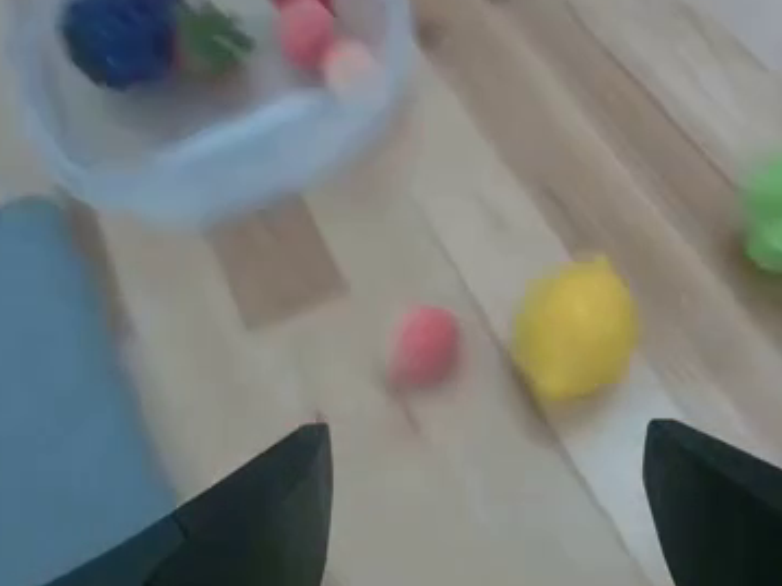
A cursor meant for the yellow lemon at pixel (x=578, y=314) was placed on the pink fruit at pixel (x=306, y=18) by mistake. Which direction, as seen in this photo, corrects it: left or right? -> right
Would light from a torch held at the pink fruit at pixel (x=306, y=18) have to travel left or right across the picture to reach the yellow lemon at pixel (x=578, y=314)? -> right
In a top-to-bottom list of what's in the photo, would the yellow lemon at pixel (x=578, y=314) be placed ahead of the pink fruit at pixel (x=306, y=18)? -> no
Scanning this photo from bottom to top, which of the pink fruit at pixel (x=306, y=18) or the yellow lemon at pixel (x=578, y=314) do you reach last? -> the pink fruit
